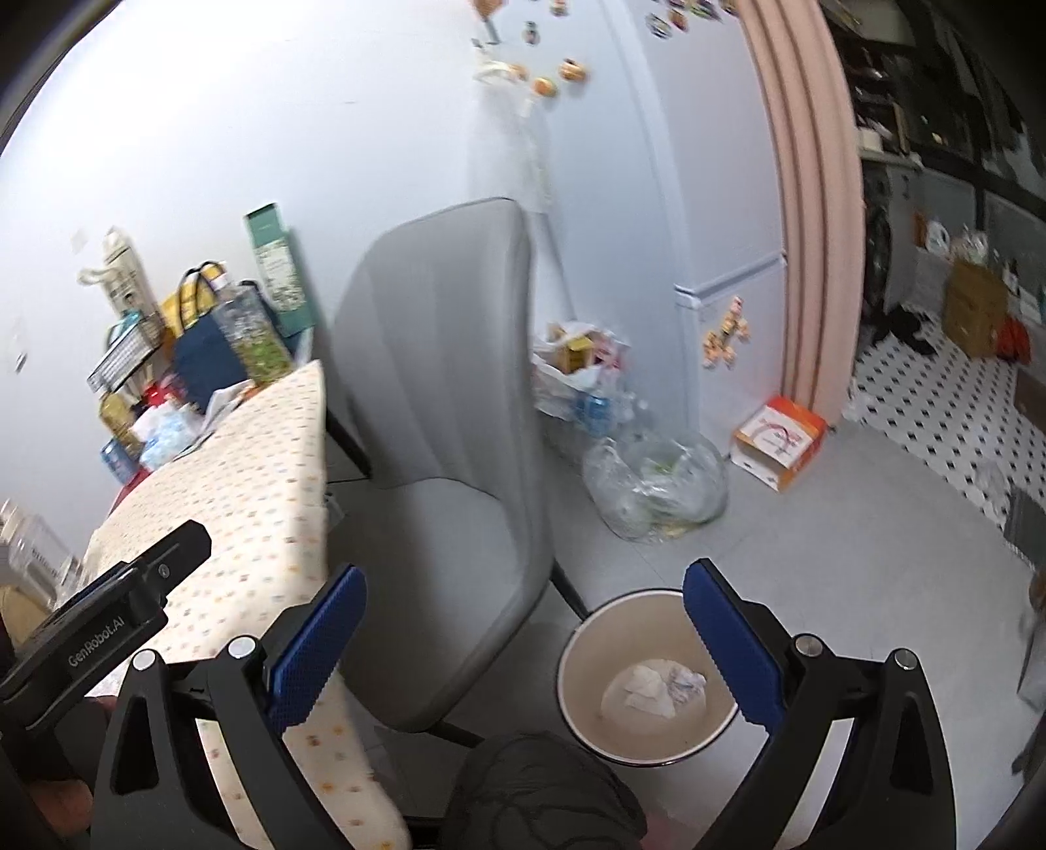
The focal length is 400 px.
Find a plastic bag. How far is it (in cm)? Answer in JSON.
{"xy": [655, 488], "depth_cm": 92.7}
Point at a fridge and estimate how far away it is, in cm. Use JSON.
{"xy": [659, 163], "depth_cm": 60.9}
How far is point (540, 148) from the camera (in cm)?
80.5
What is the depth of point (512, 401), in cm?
41.7
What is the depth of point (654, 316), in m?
0.918
